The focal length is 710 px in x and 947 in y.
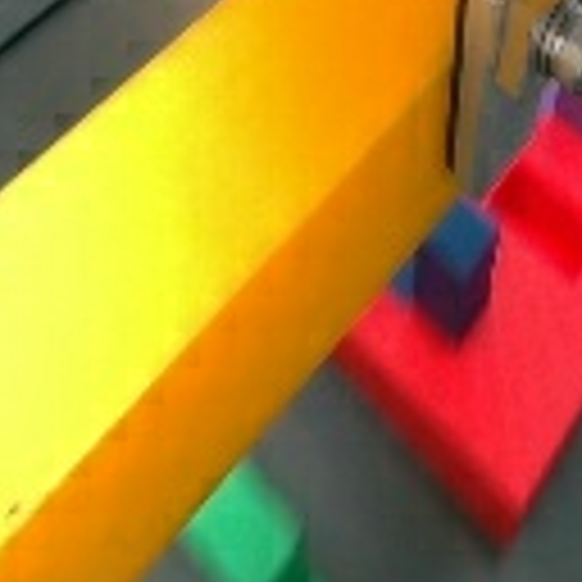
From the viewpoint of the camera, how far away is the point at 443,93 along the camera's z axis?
0.135 meters

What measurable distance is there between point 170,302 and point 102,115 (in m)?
0.033

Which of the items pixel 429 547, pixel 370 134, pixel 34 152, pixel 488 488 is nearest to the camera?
pixel 370 134

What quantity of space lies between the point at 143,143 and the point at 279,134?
0.024 meters

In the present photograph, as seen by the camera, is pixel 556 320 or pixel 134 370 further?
pixel 556 320

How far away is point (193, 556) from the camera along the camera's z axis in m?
0.404

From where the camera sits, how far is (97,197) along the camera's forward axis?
0.402 feet

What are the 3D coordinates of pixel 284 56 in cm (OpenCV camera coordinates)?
(-0.1, -3.4, 13.4)

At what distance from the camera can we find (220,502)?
30.9cm

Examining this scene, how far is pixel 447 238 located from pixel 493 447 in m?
0.084

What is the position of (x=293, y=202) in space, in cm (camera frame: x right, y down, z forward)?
(0.1, -1.2, 12.2)

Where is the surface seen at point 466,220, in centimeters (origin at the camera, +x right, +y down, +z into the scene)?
(8.6, -2.6, 33.8)

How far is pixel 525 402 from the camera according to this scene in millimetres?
359

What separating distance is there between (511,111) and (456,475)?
270 mm

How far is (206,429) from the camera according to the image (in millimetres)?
127

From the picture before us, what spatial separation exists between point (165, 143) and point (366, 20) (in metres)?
0.043

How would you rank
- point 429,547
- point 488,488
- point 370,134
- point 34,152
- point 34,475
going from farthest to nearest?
point 34,152 → point 429,547 → point 488,488 → point 370,134 → point 34,475

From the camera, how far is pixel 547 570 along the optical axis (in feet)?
1.242

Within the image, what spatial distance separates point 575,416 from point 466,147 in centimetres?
25.8

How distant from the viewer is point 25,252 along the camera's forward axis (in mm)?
119

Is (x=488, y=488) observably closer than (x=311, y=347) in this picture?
No

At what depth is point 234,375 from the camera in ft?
0.409

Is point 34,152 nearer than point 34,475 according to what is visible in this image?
No
